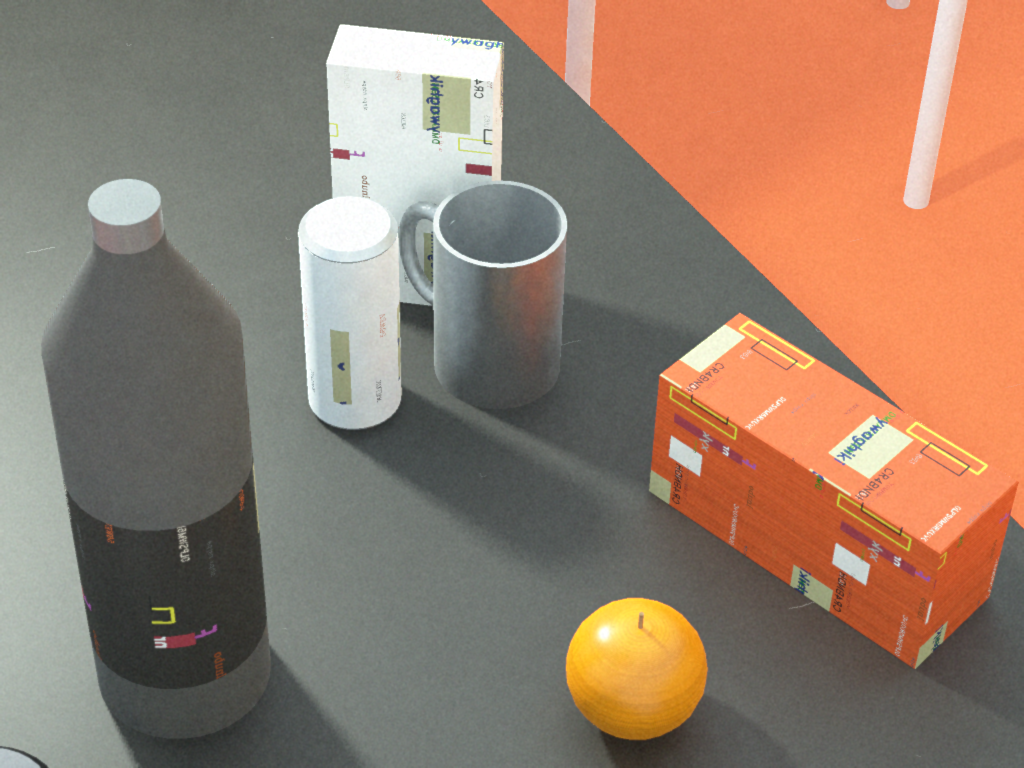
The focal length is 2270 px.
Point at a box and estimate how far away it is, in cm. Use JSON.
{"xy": [829, 487], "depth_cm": 114.5}
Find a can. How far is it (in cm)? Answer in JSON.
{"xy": [351, 311], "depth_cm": 122.1}
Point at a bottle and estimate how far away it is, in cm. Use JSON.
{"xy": [158, 475], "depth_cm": 100.1}
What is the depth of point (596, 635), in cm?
111.1
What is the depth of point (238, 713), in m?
1.14
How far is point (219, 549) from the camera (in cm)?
105.2
